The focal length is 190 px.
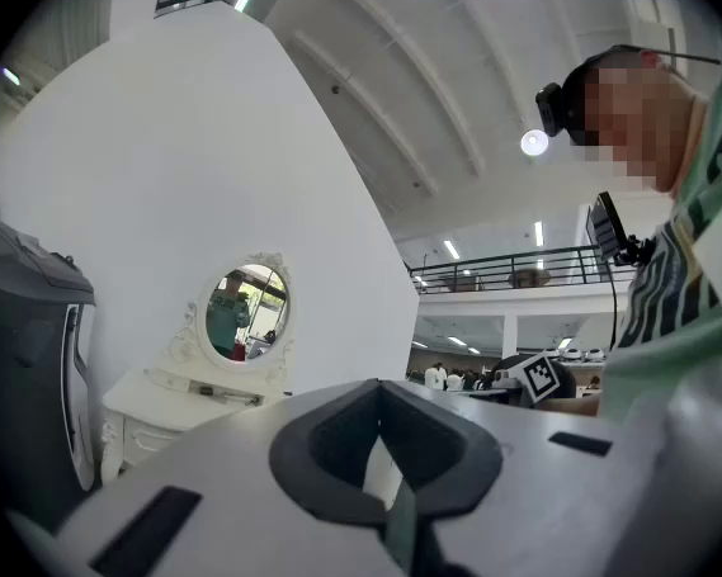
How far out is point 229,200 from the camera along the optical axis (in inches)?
37.29

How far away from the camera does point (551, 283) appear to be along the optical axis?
2728mm

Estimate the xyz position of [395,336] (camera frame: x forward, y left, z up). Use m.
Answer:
(1.942, -0.354, -0.506)

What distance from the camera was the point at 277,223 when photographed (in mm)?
1157

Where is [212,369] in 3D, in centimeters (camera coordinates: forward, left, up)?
(83.5, 78.4, -42.3)

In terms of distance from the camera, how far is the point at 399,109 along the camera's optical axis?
3.647m

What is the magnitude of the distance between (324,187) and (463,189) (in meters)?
4.975

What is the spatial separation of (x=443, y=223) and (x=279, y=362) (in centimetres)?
534.0

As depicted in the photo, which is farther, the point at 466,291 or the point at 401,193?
the point at 401,193

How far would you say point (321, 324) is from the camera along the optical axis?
1.333m

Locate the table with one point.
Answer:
[163, 405]

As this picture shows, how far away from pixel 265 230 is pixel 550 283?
457.5 cm

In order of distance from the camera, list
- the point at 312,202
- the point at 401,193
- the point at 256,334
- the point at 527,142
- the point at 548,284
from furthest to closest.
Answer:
the point at 401,193 > the point at 548,284 > the point at 527,142 > the point at 312,202 > the point at 256,334

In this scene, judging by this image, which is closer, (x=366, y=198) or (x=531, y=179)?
(x=366, y=198)

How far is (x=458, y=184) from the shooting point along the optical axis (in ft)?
15.483

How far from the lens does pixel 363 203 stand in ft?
5.760

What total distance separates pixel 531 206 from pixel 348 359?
5.473 meters

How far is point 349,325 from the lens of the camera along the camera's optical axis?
1.515m
